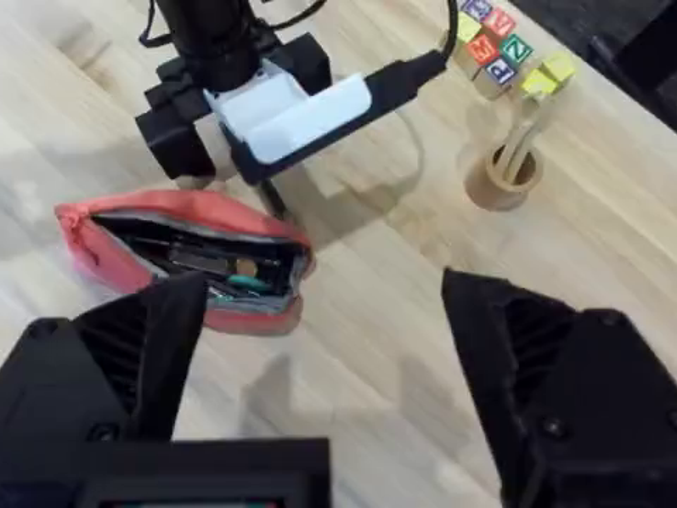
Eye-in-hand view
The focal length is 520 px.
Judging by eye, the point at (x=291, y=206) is 529 millimeters from the camera.
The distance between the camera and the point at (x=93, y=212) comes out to 411 millimeters.
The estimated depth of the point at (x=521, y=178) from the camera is 521 millimeters.
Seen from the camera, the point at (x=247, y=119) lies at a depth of 343 millimeters.
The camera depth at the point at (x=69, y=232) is 412 millimeters.
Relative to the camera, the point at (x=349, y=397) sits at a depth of 494 millimeters.
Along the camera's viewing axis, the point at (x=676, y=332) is 549 millimeters out.
